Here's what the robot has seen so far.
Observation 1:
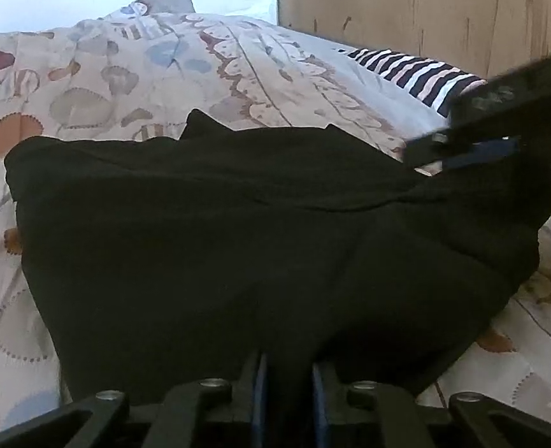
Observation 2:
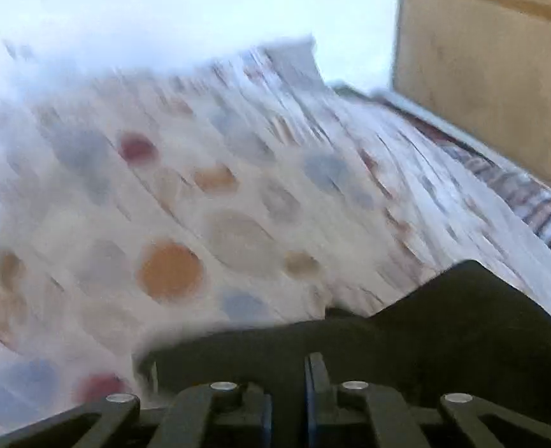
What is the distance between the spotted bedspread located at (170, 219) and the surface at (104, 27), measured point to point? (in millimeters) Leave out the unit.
910
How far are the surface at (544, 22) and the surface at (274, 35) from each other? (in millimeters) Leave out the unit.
740
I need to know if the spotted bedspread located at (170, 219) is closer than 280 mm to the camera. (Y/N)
N
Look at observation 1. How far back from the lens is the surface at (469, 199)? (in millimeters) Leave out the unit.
233
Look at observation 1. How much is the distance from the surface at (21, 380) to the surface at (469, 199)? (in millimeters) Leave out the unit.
258
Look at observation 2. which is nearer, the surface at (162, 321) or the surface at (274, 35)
surface at (162, 321)
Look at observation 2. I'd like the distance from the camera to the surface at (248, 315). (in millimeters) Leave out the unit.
407
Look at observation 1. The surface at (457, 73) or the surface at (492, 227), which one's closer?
surface at (492, 227)
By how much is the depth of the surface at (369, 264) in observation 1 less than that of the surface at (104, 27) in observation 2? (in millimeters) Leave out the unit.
935
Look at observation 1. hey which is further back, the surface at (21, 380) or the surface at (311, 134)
surface at (311, 134)
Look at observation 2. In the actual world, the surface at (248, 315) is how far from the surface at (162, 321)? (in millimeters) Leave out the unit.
74
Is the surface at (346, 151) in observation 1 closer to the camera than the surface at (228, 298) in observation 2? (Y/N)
Y
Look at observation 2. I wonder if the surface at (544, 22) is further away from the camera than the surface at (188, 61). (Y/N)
N
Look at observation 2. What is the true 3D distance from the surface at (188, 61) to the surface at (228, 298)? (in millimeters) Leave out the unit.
1003
